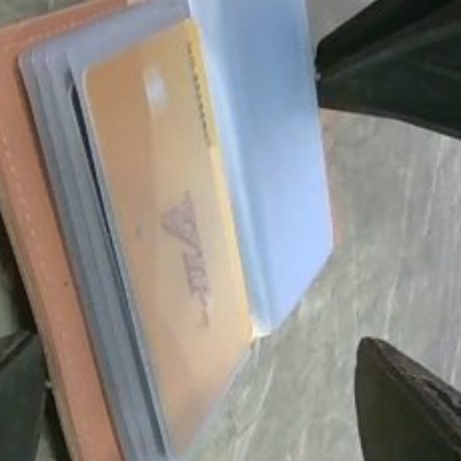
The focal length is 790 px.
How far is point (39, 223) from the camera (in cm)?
14.1
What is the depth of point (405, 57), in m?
0.239
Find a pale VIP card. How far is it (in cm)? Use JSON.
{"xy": [149, 103], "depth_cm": 16.0}
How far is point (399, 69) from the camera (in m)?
0.243
